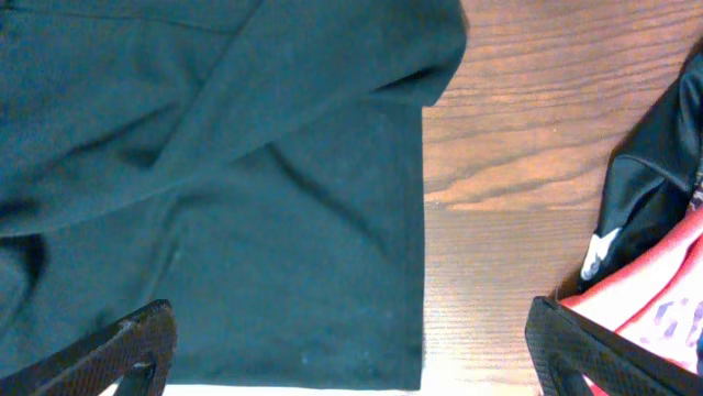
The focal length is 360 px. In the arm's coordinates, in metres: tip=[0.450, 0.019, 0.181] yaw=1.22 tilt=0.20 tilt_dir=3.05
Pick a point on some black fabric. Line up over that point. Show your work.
Black fabric: at (650, 179)
Spot straight below the gripper: (362, 185)
Error right in the picture: about 0.208 m
Error up in the picture: about 0.010 m
Picture right, in the arm's axes = (cos(yaw), sin(yaw)) = (cos(1.22), sin(1.22)) = (0.344, 0.939)
Picture up, in the arm's axes = (-sin(yaw), cos(yaw)) = (-0.939, 0.344)
Move = error right * picture right + error up * picture up = 0.208 * (0.344, 0.939) + 0.010 * (-0.939, 0.344) = (0.062, 0.199) m
Goal = tip + move = (0.450, 0.019) + (0.062, 0.199) = (0.512, 0.218) m
Length of the move = sqrt(0.062^2 + 0.199^2) = 0.208 m
Lined up before moving (within 0.02 m)? 0.208 >= 0.02, so no
